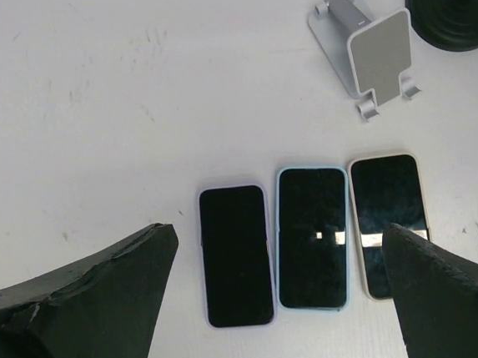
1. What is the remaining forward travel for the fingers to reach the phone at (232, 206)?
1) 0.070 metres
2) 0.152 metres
2
